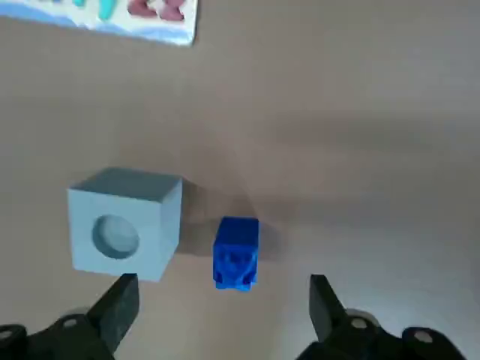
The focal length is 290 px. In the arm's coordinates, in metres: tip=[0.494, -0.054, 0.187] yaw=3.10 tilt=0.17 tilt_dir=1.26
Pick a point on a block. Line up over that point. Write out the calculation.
Block: at (124, 210)
Spot straight below the gripper: (244, 181)
Error right in the picture ≈ -0.111 m
Error up in the picture ≈ -0.009 m
Picture right, in the arm's axes = (cos(yaw), sin(yaw)) = (cos(3.10), sin(3.10)) = (-0.999, 0.042)
Picture up, in the arm's axes = (-sin(yaw), cos(yaw)) = (-0.042, -0.999)
Move = error right × picture right + error up × picture up = -0.111 × (-0.999, 0.042) + (-0.009) × (-0.042, -0.999) = (0.111, 0.004) m
Goal = tip + move = (0.494, -0.054) + (0.111, 0.004) = (0.605, -0.050) m
Distance to move = √(0.111² + 0.004²) = 0.111 m
Lined up already (within 0.02 m)? 0.111 ≥ 0.02, so no
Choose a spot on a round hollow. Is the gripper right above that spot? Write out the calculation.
Round hollow: at (115, 236)
Spot straight below the gripper: (244, 181)
Error right in the picture ≈ -0.128 m
Error up in the picture ≈ -0.042 m
Picture right, in the arm's axes = (cos(yaw), sin(yaw)) = (cos(3.10), sin(3.10)) = (-0.999, 0.042)
Picture up, in the arm's axes = (-sin(yaw), cos(yaw)) = (-0.042, -0.999)
Move = error right × picture right + error up × picture up = -0.128 × (-0.999, 0.042) + (-0.042) × (-0.042, -0.999) = (0.130, 0.037) m
Goal = tip + move = (0.494, -0.054) + (0.130, 0.037) = (0.624, -0.017) m
Distance to move = √(0.130² + 0.037²) = 0.135 m
Lined up (within 0.02 m)? 0.135 ≥ 0.02, so no
